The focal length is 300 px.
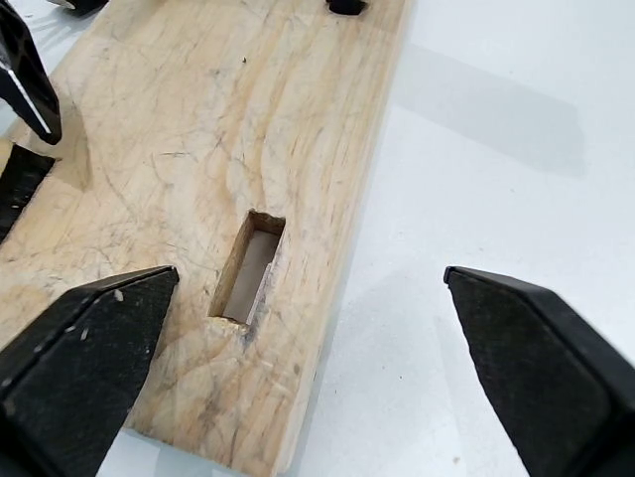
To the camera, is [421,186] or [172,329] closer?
[172,329]

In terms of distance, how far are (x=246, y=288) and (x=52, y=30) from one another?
9.15 inches

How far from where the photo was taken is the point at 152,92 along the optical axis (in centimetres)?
12.5

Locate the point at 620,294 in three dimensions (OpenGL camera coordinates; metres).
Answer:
(0.115, -0.014, -0.112)

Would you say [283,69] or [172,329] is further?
[283,69]

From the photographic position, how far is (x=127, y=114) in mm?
121

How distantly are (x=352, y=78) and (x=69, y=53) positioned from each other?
0.404 feet

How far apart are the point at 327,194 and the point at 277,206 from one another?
18 millimetres

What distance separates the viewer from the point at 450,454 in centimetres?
9.7

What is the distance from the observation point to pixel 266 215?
0.108m

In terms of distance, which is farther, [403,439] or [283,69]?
[283,69]

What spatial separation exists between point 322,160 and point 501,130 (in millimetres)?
91

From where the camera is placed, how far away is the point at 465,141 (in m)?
0.139

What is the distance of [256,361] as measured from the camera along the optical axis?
0.289ft

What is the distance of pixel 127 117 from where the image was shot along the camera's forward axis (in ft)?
0.396

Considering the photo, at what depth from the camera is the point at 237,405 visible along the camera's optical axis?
83 millimetres

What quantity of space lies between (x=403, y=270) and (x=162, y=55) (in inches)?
5.51

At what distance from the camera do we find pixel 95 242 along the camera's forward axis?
102mm

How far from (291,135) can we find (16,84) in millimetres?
94

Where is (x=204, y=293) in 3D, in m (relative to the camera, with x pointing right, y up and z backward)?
(-0.036, -0.012, -0.099)

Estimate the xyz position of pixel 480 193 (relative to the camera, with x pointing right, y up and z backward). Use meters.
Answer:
(0.071, 0.028, -0.129)
